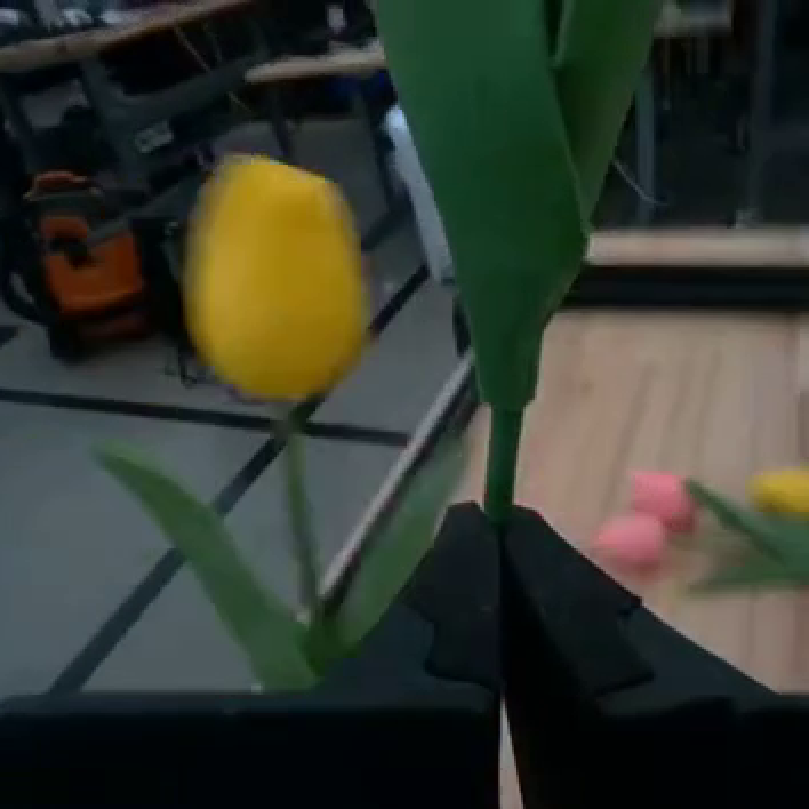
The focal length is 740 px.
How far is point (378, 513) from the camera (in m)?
0.527
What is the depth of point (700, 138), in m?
3.439
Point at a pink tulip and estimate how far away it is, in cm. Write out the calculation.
Location: (659, 494)
Edge pixels: (631, 502), (693, 502)
Span in pixels = 693 - 631 = 62 px
Real span ≈ 3.8 cm
Depth = focal length · real span / span in pixels = 740 · 3.8 / 62 = 45.4 cm
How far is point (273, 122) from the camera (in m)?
4.127
